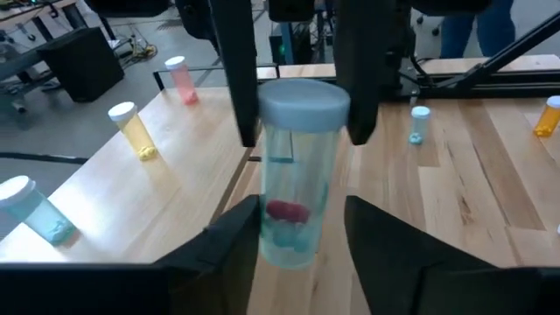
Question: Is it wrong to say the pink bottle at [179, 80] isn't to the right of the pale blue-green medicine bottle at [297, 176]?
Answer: no

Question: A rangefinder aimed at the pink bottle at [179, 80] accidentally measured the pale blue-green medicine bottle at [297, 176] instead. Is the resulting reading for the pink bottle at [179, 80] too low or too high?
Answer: too low

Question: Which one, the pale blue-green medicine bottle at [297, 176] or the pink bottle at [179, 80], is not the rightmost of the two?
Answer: the pink bottle

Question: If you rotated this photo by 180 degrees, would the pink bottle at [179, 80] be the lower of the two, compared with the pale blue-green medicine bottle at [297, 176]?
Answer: yes

